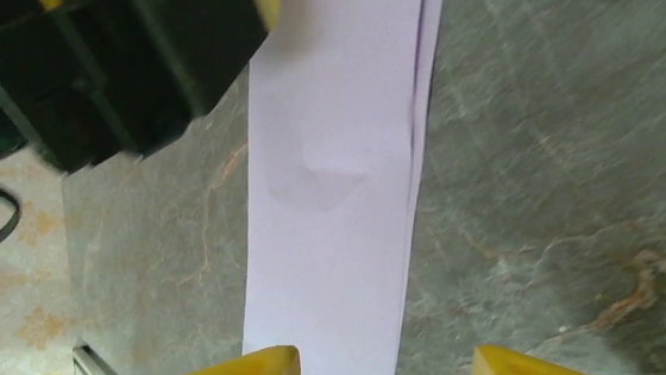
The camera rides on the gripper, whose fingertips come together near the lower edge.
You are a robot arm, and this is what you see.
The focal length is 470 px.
Prompt: by how far is the paper at (339, 86) above or below the gripper axis in the wrist cam image
[centimetres]
Response: up: 3.5

Prompt: Lateral shift needed to align the end effector with the paper at (339, 86) (centimetres)?
Response: left: 1.6

Prompt: how much further does the gripper need to advance to be level with the paper at (339, 86)
[centimetres] Number only.
Response: 9.1

